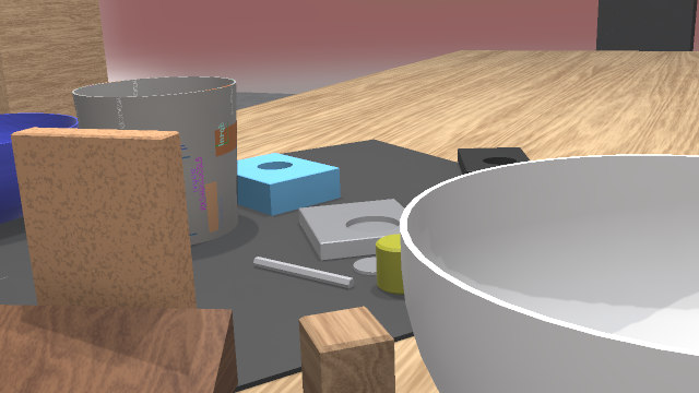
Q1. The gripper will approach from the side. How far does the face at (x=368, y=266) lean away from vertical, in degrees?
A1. approx. 88°

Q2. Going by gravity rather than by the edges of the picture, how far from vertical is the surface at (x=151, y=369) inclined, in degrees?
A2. approx. 58°

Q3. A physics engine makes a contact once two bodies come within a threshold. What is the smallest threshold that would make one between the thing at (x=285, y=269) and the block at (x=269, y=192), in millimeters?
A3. approx. 87 millimeters

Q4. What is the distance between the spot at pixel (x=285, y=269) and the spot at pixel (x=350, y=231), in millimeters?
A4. approx. 49 millimeters

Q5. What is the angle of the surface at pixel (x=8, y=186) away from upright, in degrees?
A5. approx. 32°

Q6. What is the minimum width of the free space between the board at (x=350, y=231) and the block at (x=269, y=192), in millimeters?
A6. approx. 25 millimeters

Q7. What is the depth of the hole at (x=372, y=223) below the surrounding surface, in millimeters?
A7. approx. 3 millimeters

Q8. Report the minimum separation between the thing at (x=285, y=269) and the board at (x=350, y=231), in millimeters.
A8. approx. 20 millimeters

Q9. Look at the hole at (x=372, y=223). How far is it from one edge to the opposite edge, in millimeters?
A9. approx. 31 millimeters

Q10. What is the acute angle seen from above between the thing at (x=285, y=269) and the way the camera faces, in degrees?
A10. approx. 54°

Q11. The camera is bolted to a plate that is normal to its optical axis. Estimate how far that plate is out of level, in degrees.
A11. approx. 74°

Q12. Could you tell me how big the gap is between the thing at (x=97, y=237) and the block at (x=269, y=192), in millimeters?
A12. approx. 186 millimeters

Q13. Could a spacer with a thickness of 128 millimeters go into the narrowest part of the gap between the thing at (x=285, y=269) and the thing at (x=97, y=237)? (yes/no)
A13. no

